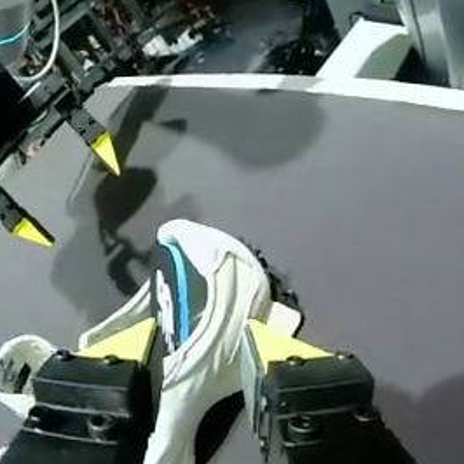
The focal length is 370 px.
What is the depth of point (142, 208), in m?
0.49
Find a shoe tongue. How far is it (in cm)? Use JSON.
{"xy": [180, 290], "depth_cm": 22.3}
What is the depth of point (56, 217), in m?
0.60
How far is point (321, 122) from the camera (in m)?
0.43
